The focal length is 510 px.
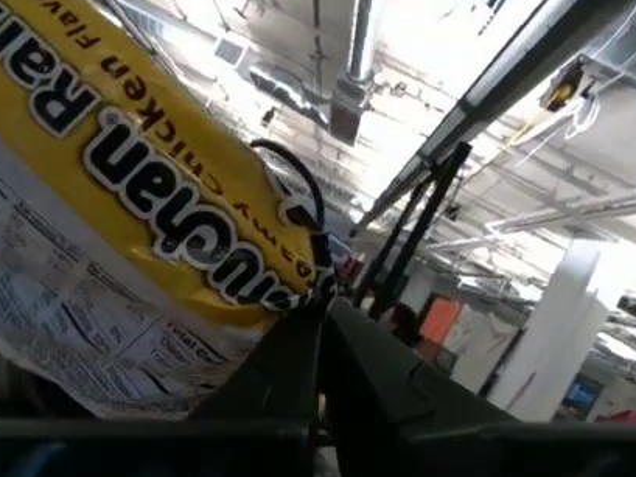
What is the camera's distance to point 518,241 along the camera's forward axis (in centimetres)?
547.8

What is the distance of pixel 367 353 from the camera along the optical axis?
0.257 feet

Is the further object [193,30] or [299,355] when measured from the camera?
[193,30]

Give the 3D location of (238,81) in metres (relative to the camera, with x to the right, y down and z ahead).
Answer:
(-0.821, -1.610, 5.098)

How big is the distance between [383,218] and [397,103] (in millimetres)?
1307

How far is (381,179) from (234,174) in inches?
202.86

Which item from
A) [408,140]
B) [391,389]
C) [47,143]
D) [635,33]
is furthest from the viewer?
[408,140]

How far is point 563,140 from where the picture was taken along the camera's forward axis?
3.891 m

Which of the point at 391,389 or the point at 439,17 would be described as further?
the point at 439,17

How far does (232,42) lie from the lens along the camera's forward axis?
4.861 meters

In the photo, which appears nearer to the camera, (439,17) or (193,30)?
(439,17)

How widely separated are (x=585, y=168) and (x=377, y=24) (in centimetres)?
207.6

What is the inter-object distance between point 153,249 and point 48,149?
26 millimetres

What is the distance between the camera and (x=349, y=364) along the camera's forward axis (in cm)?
8.0

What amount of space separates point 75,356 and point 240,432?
0.291 ft

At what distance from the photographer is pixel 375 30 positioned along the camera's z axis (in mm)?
3324

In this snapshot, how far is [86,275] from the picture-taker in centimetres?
9.7

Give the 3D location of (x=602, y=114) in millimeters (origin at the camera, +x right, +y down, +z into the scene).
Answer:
(1844, -811, 3404)

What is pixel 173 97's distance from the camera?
0.314ft

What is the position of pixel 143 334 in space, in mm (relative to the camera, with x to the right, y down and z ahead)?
(-35, 20, 100)

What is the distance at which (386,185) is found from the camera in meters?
5.206

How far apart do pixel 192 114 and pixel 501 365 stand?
231.45 inches

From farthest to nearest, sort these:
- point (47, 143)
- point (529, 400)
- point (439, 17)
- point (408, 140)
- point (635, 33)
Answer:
point (529, 400), point (408, 140), point (439, 17), point (635, 33), point (47, 143)
